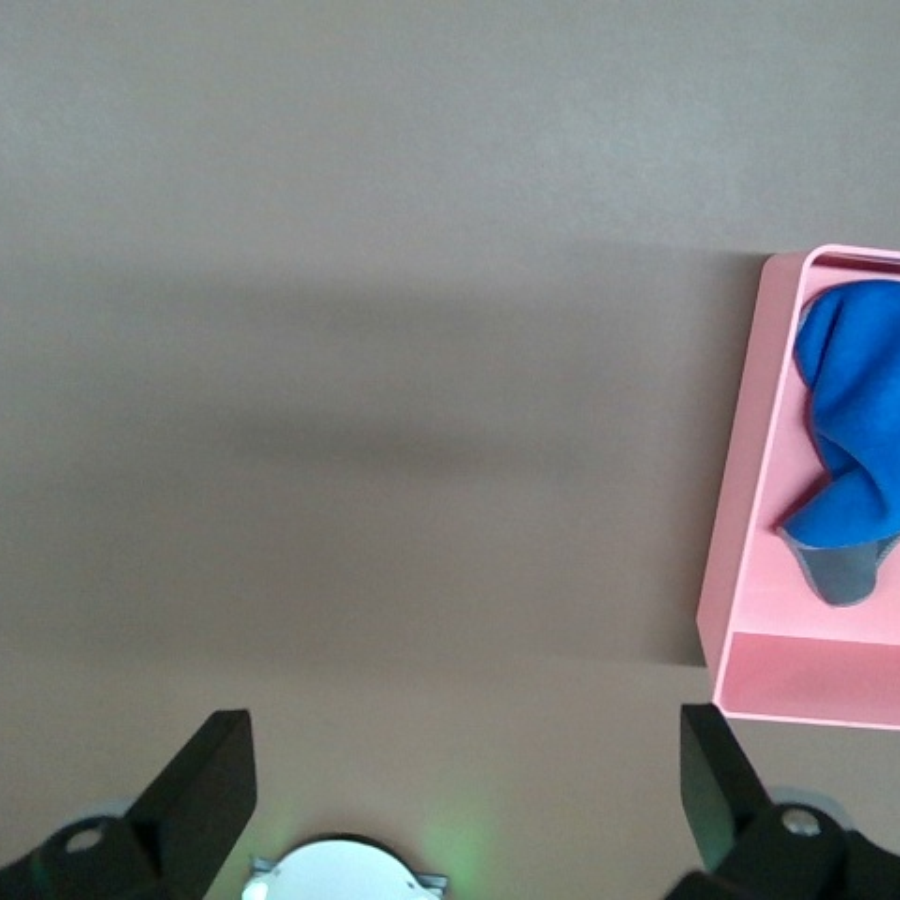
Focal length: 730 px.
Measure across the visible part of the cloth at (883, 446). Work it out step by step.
Physical size ~ 22.9 cm
Endpoints: (875, 584), (893, 281)
Apparent size = sqrt((893 - 875)**2 + (584 - 281)**2) = 304 px
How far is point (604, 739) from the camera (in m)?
0.64
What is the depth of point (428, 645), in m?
0.61
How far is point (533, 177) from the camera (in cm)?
49.3
